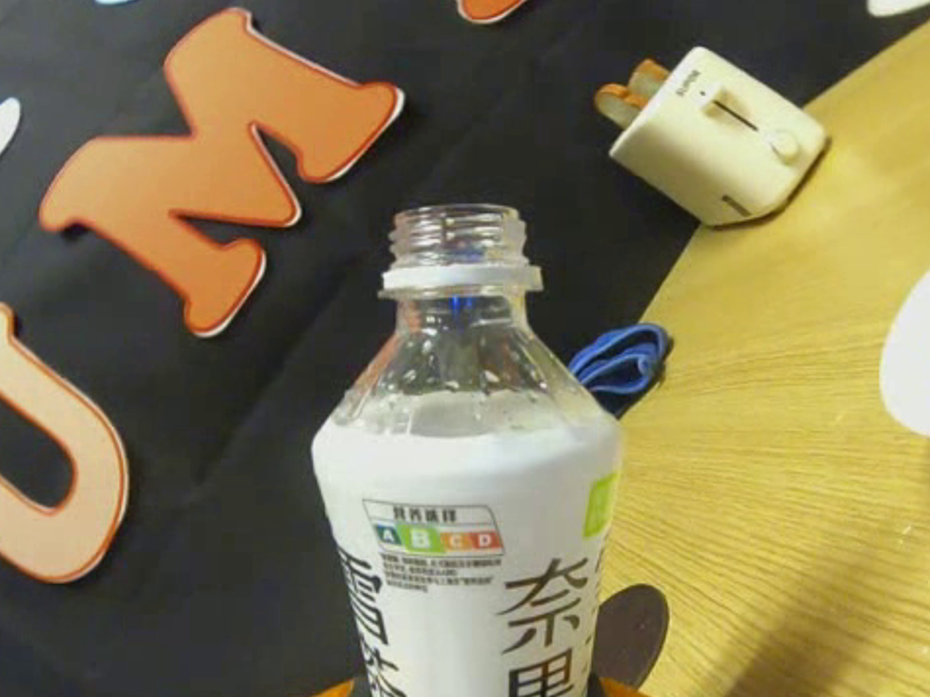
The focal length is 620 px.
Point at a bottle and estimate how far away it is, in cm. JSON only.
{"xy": [466, 443], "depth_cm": 8.9}
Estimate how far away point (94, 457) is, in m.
0.586
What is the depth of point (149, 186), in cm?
56.5
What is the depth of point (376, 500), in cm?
9.3
